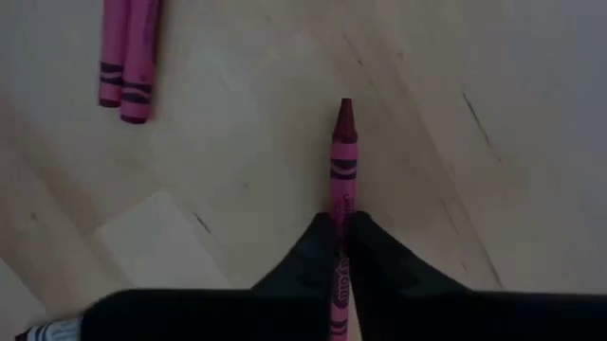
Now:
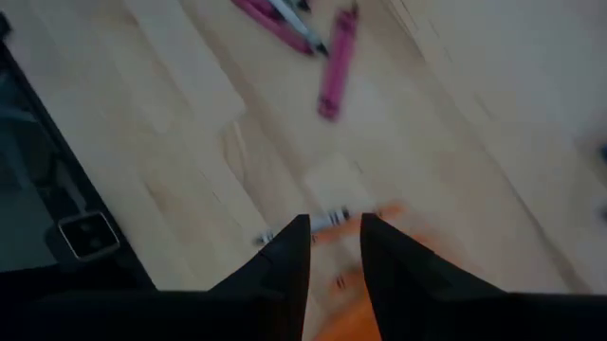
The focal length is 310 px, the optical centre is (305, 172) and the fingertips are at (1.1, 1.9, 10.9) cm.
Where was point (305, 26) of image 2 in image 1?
out of view
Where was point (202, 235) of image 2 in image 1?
out of view
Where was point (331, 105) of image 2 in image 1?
[130, 84]
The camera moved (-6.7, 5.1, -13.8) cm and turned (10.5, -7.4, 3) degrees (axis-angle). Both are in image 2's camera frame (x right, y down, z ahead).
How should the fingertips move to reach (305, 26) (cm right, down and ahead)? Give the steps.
Match in image 1: out of view, so can't triangulate
Estimated depth: about 25.1 cm
Right of the camera = (x - centre x) * depth / focal length = (305 - 305) * 25.1 / 310 = 0.0 cm
Down from the camera = (y - centre y) * depth / focal length = (26 - 172) * 25.1 / 310 = -11.8 cm
From the fingertips = (right, down, depth) - fingertips = (0.0, -11.8, 25.1) - (1.1, 1.9, 10.9) = (-1.1, -13.7, 14.2) cm
Between the fingers? no
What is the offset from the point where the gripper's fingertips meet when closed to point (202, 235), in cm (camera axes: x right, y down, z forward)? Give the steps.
Match in image 1: out of view, so can't triangulate
Estimated depth: about 30.0 cm
Right of the camera: about -10.1 cm
Down from the camera: about 6.2 cm
From the fingertips = (right, down, depth) - fingertips = (-10.1, 6.2, 30.0) - (1.1, 1.9, 10.9) = (-11.2, 4.3, 19.1) cm
Between the fingers? no
